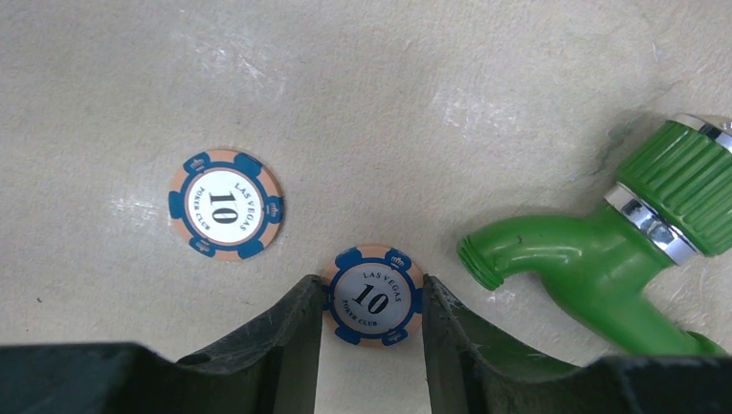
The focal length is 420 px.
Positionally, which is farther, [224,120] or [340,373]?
[340,373]

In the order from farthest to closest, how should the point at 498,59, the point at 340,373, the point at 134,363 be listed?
the point at 340,373, the point at 498,59, the point at 134,363

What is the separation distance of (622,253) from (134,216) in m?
0.164

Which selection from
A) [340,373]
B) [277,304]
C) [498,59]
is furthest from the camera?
[340,373]

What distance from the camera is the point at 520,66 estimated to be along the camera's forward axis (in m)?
0.134

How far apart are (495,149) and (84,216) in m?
0.149

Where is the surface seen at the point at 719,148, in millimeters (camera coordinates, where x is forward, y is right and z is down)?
(104, 92, -15)

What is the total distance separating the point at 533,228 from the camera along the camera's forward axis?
12.9 cm

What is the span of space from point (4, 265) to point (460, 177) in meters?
0.173

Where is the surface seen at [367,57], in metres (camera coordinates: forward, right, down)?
(0.136, 0.001, -0.048)

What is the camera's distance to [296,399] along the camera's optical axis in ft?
0.300

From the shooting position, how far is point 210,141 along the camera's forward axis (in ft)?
0.475

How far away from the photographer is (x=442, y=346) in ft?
0.326

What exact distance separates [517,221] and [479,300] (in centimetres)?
3.7

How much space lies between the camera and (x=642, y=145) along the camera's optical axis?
0.122 meters

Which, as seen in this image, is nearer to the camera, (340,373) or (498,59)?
(498,59)

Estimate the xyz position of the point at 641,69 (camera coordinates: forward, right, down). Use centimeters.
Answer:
(13.2, 9.0, -4.5)

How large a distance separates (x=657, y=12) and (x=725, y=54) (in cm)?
2.7

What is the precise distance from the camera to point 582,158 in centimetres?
13.9

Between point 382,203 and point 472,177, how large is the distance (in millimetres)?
32

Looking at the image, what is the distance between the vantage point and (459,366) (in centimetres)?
7.8

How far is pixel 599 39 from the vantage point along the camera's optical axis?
0.429 feet

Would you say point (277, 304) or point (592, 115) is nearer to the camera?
point (277, 304)
